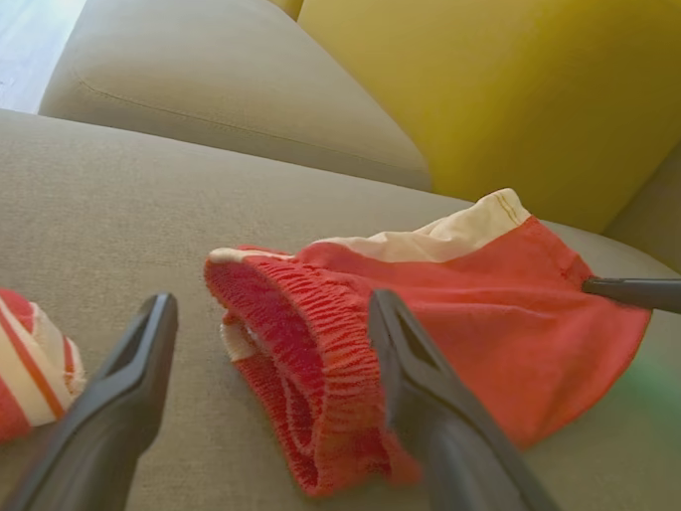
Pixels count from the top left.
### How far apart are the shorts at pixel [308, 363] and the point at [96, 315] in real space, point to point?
4.3in

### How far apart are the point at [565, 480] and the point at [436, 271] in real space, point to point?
5.2in

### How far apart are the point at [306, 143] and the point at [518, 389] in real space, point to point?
19.2in

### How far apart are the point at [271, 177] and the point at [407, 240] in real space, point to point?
5.5in

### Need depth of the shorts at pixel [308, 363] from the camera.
7.3in

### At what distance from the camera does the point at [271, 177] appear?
16.2in

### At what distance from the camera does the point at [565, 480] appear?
10.8in

